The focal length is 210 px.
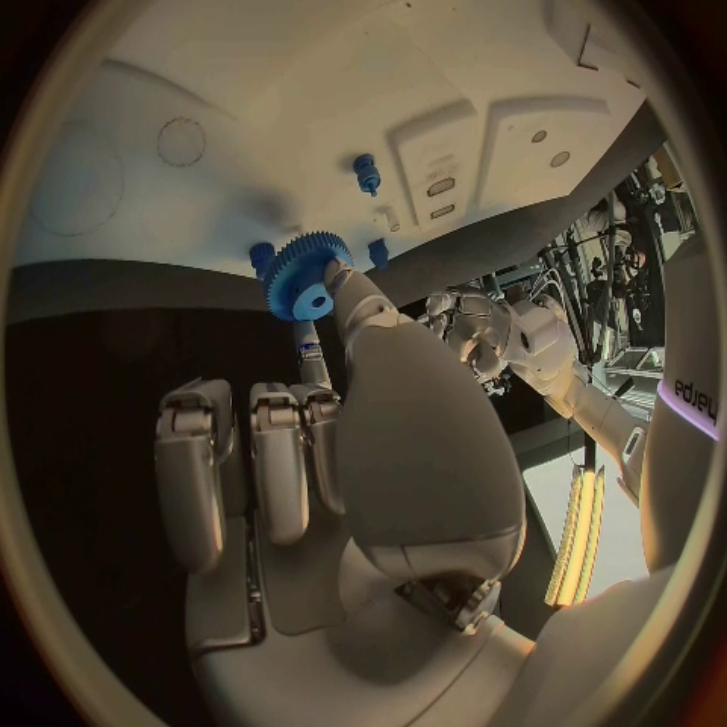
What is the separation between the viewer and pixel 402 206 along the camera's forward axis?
0.529ft

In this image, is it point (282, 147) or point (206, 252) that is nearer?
point (282, 147)

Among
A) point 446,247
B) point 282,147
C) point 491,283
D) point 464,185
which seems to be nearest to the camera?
point 282,147

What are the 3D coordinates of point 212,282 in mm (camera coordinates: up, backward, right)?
(69, -177, -154)

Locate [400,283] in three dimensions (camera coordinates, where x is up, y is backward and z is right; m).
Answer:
(0.139, -0.427, 0.092)

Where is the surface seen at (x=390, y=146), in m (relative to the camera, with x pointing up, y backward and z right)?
(0.106, -0.096, 0.019)

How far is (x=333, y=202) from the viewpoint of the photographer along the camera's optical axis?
135 millimetres

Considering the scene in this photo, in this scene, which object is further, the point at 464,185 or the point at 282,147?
the point at 464,185

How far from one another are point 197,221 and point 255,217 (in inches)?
1.57

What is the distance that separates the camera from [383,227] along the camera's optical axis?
0.19 m

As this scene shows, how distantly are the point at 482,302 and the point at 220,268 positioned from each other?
0.29 metres

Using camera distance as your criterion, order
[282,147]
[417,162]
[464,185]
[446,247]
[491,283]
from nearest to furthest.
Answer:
[282,147] < [417,162] < [464,185] < [446,247] < [491,283]

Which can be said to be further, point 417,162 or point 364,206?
point 364,206

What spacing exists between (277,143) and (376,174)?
5.8 centimetres

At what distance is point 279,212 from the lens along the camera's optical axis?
0.12 metres

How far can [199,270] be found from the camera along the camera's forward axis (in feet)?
0.49

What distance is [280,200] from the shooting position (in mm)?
114

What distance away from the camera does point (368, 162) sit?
0.335ft

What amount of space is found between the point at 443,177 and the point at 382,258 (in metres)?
0.10

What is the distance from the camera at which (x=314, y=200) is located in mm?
126

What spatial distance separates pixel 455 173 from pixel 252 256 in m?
0.17

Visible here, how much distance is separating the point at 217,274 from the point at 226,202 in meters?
0.10

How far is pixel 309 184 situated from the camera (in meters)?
0.11
